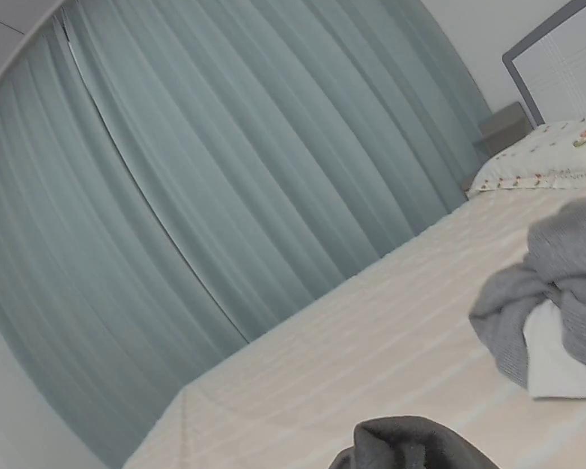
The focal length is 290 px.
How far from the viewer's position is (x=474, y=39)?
1087 millimetres

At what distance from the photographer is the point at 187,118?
1430 mm

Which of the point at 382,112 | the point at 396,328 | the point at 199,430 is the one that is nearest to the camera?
the point at 396,328

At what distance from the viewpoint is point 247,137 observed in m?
1.40

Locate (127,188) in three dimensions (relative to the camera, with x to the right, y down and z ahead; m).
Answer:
(-0.850, -0.254, 1.477)

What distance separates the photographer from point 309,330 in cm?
78.7

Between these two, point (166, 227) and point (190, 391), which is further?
point (166, 227)

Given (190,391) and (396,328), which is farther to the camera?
(190,391)

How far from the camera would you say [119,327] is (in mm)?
1517

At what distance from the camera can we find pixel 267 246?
1407 mm

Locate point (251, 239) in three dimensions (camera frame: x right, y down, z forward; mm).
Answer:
(-198, 19, 1415)

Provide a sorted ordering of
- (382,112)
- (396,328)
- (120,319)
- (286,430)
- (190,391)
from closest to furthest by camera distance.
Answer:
(286,430) < (396,328) < (190,391) < (382,112) < (120,319)

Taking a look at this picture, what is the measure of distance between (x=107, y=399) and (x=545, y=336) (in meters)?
2.18

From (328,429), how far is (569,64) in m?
1.26

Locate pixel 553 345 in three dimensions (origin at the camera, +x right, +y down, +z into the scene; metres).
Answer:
(0.203, 0.080, 0.159)

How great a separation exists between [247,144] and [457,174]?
1047mm

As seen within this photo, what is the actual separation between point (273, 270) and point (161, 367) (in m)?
0.86

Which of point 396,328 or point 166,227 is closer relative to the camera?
point 396,328

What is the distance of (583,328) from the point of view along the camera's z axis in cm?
12.7

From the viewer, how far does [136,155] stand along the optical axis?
146.6 centimetres

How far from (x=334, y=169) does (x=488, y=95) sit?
0.88 metres

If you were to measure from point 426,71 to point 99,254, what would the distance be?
76.23 inches

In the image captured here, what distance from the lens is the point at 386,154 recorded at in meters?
1.34
